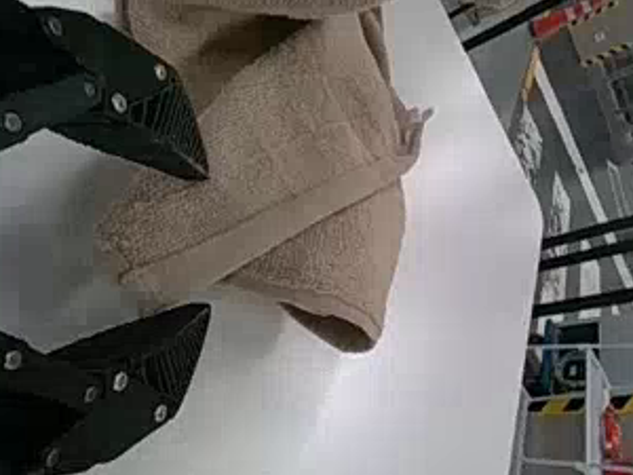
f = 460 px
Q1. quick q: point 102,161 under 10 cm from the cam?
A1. no

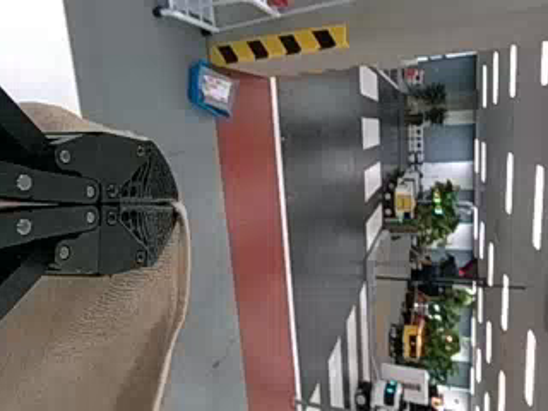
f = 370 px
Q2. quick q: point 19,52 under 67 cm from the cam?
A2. yes

